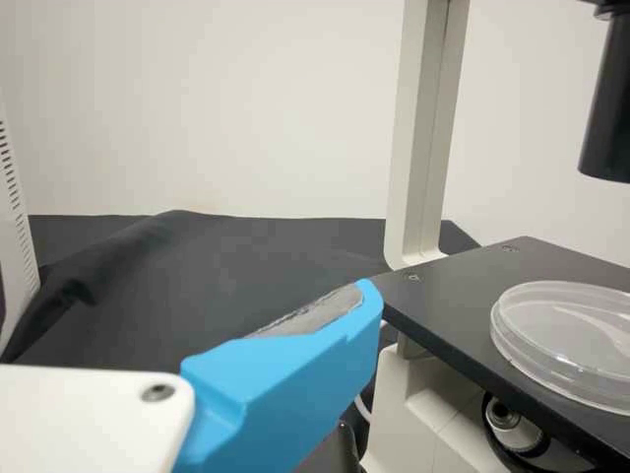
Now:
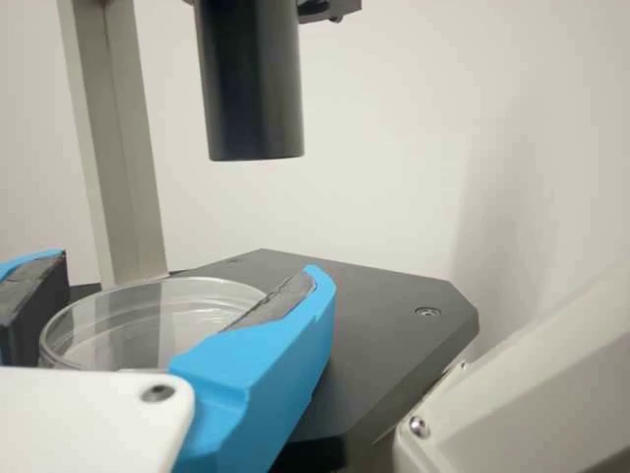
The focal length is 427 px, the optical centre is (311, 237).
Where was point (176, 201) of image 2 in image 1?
[361, 188]
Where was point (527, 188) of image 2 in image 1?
out of view
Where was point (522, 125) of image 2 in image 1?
out of view
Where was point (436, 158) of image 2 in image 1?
out of view
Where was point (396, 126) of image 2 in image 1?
hidden
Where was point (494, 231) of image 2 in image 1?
out of view
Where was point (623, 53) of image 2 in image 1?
out of view
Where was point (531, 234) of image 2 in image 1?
out of view
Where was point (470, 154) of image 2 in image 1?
out of view
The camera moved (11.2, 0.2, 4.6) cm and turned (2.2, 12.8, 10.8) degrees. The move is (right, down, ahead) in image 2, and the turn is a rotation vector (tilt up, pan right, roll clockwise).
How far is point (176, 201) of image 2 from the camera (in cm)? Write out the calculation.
Same point in image 1: (361, 188)
Lens distortion: small
Without the rotation = (361, 188) rotated by (-2.2, -12.8, -10.8) degrees = (257, 205)
Disparity in x = 257 - 176 = 81 px
Pixels from centre = 257 - 311 = -54 px
Depth = (focal length × move right - pixels from centre × move ahead) / disparity = (427 × 11.2 - (-54) × 4.6) / 81 = (4782.4 - (-248.4)) / 81 = 5030.8 / 81 = 62.1 cm
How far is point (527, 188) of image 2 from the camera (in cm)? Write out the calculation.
Same point in image 1: out of view, so can't triangulate
Depth by eye ≈ 49.8 cm
